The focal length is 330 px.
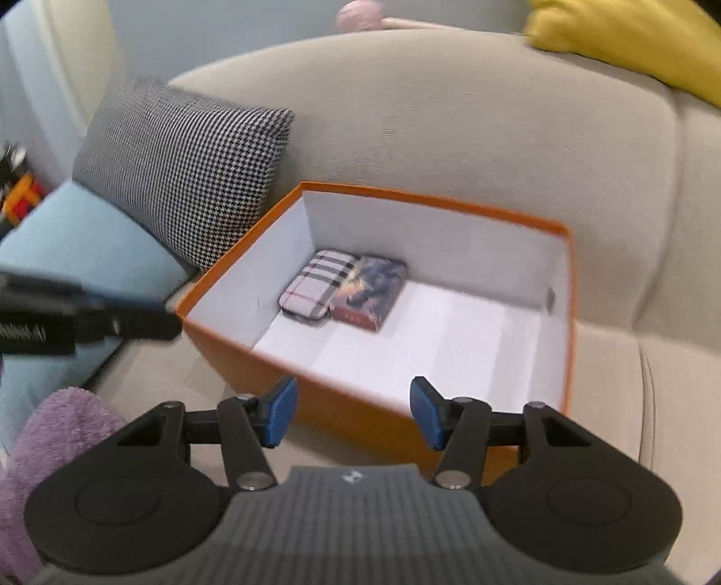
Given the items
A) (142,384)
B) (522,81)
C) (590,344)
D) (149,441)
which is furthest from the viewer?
(142,384)

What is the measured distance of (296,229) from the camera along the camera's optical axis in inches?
14.44

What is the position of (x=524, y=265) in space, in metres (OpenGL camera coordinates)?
(0.166, 0.038, -0.298)

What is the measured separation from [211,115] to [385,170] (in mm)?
218

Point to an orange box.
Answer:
[253,356]

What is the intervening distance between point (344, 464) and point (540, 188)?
0.316m

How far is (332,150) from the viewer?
36.8cm

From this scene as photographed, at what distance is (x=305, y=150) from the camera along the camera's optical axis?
381 mm

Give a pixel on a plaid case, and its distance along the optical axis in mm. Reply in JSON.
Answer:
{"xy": [316, 286], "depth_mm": 360}

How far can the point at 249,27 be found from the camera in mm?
451

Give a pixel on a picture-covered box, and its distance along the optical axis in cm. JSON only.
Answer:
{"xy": [372, 293], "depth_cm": 34.1}

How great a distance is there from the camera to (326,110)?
34.4 centimetres

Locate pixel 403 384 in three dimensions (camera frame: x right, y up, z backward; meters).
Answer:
(0.043, -0.071, -0.293)

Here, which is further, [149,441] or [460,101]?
[460,101]

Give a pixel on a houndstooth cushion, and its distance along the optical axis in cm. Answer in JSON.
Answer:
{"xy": [180, 162], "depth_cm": 35.6}

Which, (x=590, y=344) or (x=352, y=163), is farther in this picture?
(x=352, y=163)

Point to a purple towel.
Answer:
(54,432)

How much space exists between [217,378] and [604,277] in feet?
1.430

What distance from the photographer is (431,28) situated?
0.262m

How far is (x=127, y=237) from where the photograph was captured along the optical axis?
398mm

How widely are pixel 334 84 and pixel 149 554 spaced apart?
1.345 ft

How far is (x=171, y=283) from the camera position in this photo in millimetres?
410
